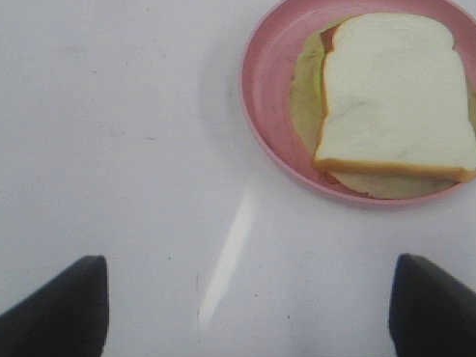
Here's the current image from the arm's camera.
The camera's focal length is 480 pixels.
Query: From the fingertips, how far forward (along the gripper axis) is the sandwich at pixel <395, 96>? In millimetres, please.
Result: 231mm.
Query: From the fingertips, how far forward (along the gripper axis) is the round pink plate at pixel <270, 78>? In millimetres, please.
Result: 297mm.
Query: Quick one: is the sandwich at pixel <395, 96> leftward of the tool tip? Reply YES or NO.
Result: NO.
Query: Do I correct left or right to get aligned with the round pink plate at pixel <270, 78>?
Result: Right.
